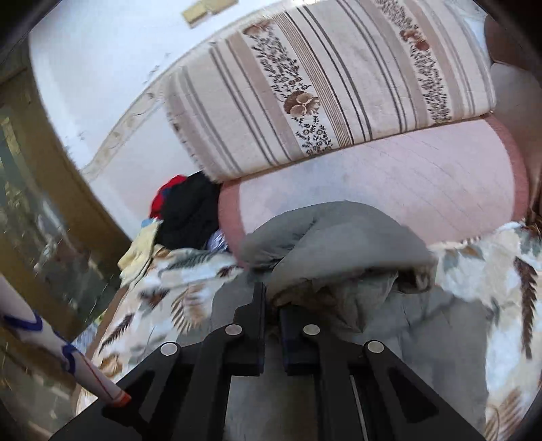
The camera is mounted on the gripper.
Locate a pink bolster and estimate the distance from the camera (millimeters).
=> (423, 190), 284 millimetres
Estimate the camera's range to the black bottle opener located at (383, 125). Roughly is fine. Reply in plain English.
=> I don't see any black bottle opener in this image.
